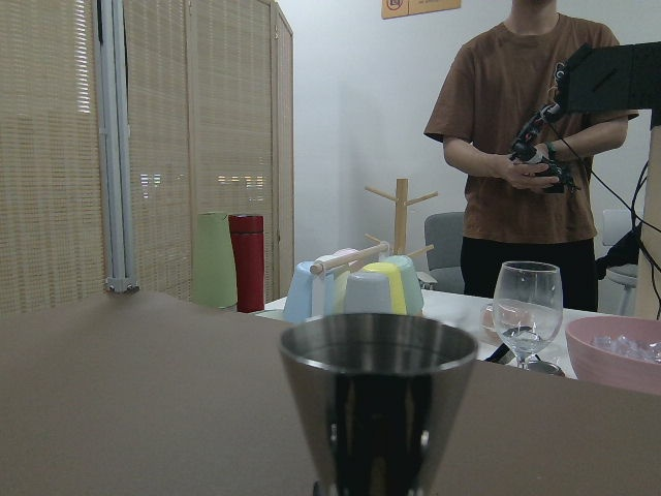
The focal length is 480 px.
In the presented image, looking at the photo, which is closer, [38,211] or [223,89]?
[38,211]

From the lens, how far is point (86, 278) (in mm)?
1224

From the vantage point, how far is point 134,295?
749mm

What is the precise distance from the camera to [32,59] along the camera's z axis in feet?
3.488

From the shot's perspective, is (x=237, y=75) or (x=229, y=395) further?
(x=237, y=75)

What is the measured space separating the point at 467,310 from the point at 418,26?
186.3 centimetres

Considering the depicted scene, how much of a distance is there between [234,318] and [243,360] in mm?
145

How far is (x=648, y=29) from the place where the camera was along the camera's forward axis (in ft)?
6.655

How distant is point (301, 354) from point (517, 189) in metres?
1.266

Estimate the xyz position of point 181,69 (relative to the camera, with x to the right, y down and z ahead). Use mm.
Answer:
(-471, -569, 1508)

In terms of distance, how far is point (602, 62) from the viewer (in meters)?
0.937

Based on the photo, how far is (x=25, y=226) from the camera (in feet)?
3.563

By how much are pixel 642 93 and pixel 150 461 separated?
1.024m

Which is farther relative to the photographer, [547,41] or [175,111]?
[175,111]

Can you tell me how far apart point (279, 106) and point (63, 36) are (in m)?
0.938

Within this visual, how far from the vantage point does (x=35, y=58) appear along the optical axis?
1069 millimetres

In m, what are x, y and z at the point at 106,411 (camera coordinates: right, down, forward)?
(-0.183, 0.132, 0.392)

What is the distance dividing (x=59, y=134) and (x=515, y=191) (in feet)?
3.848

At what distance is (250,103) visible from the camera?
1.806 meters

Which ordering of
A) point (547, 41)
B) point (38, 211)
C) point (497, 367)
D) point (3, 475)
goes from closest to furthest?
point (3, 475) → point (497, 367) → point (38, 211) → point (547, 41)

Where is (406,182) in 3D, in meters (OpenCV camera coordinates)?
(0.159, -0.144, 1.014)

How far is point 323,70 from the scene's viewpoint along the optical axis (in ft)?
8.791

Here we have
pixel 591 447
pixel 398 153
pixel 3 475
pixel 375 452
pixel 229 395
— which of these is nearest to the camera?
pixel 375 452
